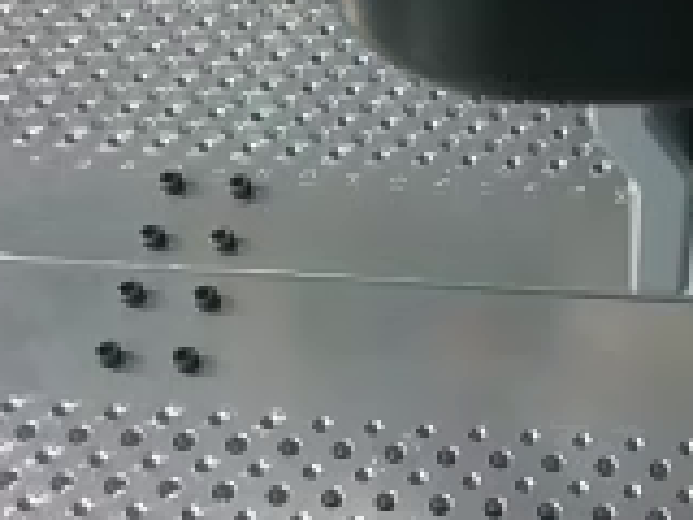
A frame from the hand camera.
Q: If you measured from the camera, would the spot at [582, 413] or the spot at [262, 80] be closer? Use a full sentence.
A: From the camera's viewpoint, the closer of the spot at [582, 413] and the spot at [262, 80] is the spot at [582, 413].
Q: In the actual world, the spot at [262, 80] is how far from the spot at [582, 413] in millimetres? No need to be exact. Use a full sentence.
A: distance from the spot at [262, 80] to the spot at [582, 413] is roughly 235 millimeters
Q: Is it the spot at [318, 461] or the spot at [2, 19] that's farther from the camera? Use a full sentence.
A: Of the spot at [318, 461] and the spot at [2, 19], the more distant from the viewpoint is the spot at [2, 19].
